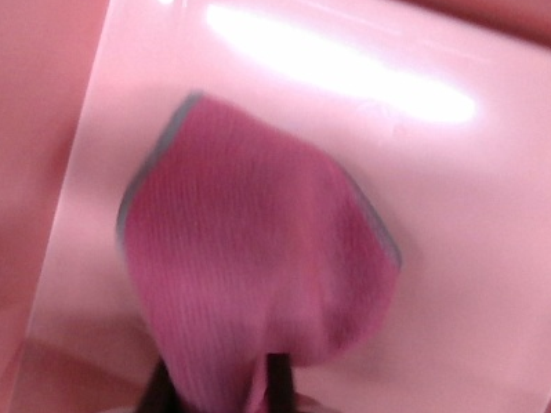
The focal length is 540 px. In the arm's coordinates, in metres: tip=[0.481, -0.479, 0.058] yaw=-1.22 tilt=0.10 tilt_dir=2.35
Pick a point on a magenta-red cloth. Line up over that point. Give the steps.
Magenta-red cloth: pixel (257, 253)
Spot straight below the gripper: (225, 380)
Offset right in the image ≈ 0.010 m
Offset up in the image ≈ 0.039 m
Image right, in the arm's axes = (cos(yaw), sin(yaw)) = (cos(-1.22), sin(-1.22)) = (0.344, -0.939)
Image up, in the arm's axes = (-sin(yaw), cos(yaw)) = (0.939, 0.344)
Move = offset right × image right + offset up × image up = 0.010 × (0.344, -0.939) + 0.039 × (0.939, 0.344) = (0.040, 0.004) m
Goal = tip + move = (0.481, -0.479) + (0.040, 0.004) = (0.521, -0.475) m
Length of the move = √(0.040² + 0.004²) = 0.040 m
Lined up already (within 0.02 m)? 0.040 ≥ 0.02, so no
